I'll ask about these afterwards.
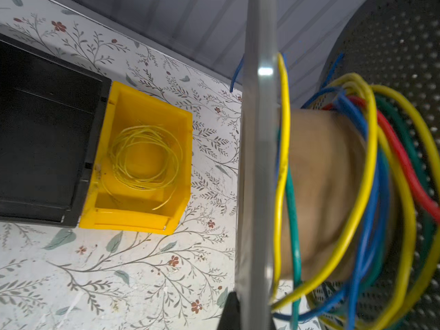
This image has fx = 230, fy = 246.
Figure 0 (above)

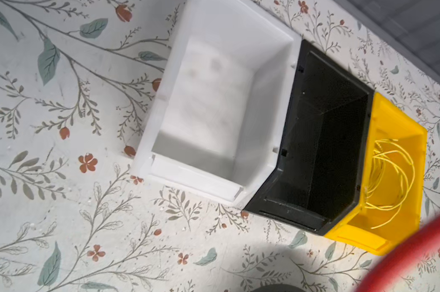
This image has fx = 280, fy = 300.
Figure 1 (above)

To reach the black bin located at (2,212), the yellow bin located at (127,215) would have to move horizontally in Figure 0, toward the left.
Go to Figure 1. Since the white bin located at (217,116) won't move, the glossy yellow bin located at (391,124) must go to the left in the image to meet it.
